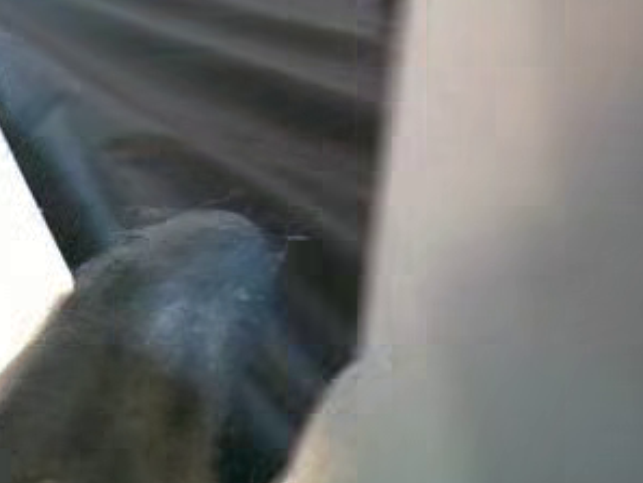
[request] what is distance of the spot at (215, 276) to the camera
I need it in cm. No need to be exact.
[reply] Maybe 8 cm.
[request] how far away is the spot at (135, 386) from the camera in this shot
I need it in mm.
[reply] 69 mm.
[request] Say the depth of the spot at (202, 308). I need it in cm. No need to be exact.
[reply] About 8 cm.
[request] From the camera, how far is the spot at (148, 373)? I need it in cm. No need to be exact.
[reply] The depth is 7 cm.
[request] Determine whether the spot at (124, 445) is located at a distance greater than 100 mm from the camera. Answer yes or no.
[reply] no
